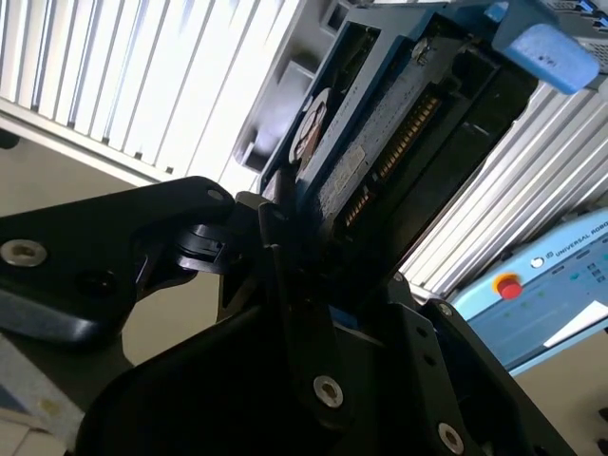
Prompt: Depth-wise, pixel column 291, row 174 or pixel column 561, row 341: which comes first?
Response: Pixel column 291, row 174

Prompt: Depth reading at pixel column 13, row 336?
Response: 6.2cm

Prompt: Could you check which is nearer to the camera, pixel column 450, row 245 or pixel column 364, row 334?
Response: Pixel column 364, row 334

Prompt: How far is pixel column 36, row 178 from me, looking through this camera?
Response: 137.7cm

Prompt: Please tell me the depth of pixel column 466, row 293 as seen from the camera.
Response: 53.1cm

